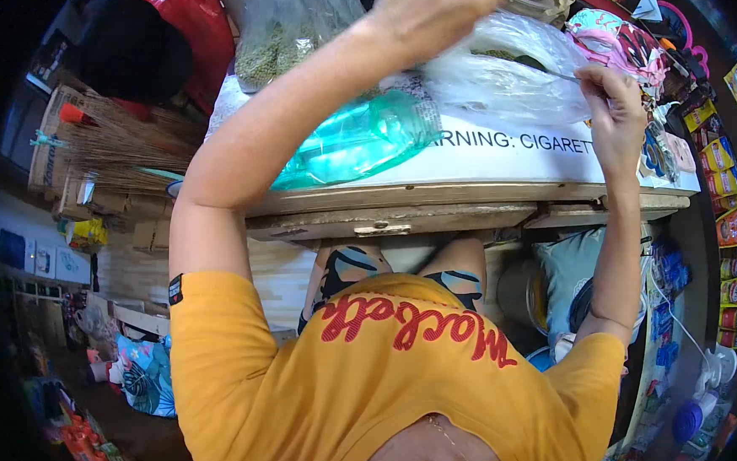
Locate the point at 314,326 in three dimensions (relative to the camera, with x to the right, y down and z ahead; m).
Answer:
(-0.055, 0.095, 0.243)

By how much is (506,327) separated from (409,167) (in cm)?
94.2

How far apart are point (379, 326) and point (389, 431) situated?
11.1 centimetres

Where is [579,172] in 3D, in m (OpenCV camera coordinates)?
(0.271, -0.077, 0.245)

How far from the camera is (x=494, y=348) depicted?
23.9 cm

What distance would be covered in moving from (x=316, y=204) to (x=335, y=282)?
0.976 ft

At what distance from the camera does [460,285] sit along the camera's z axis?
562mm

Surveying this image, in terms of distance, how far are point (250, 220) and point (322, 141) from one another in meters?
0.185

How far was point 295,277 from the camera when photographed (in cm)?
103.9

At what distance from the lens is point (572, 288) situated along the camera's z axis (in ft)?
1.509

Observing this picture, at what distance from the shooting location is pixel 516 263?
943mm

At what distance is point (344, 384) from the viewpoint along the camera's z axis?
0.567 ft

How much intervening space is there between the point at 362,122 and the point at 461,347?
0.270 metres

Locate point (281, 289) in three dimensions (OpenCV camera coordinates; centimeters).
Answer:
(-37.5, 25.0, 104.0)

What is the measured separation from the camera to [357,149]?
0.884ft

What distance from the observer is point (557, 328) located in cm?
47.7

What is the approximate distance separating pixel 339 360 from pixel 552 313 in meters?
0.566

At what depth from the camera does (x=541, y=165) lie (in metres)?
0.254
